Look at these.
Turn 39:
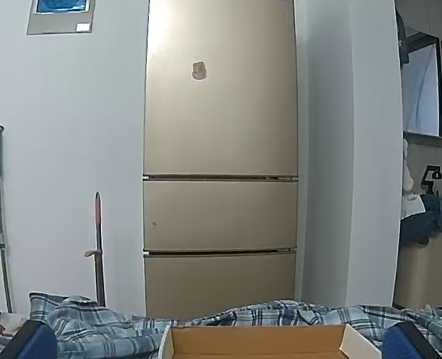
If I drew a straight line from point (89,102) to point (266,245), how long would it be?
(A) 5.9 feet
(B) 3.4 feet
B

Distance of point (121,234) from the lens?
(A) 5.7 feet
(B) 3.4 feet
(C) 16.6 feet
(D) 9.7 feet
A

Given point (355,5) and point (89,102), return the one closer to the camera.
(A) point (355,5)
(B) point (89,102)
A

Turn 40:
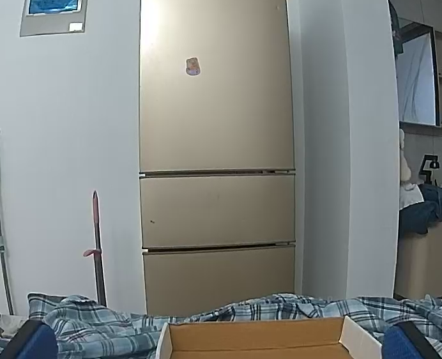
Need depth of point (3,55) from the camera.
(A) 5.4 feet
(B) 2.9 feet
A

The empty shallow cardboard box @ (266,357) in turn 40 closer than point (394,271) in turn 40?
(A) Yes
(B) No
A

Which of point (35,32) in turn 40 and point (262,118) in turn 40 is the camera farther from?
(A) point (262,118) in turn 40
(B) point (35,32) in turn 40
B

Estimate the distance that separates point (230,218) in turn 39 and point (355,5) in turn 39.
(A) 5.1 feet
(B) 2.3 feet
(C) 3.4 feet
C

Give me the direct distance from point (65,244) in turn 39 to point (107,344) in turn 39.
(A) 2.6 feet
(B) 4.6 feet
B

